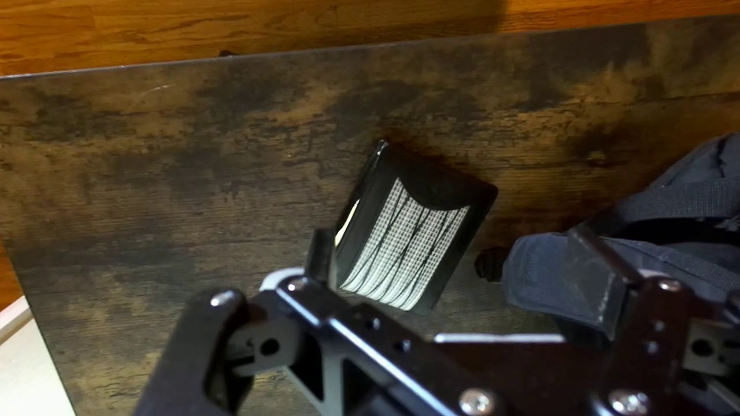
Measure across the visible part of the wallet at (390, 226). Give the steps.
Physical size ≈ 9.1 cm
Endpoints: (347, 205), (459, 260)
Size in pixels = √((459 − 347)² + (260 − 205)²) = 125 px
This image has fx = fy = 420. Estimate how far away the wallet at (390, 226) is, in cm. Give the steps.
Depth = focal length × physical size / size in pixels = 420 × 9.1 / 125 = 30.6 cm
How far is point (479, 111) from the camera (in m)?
0.29
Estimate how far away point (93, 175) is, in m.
0.30
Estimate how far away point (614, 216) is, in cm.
26.0
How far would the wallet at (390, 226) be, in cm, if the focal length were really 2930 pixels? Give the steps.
Depth = focal length × physical size / size in pixels = 2930 × 9.1 / 125 = 213.3 cm
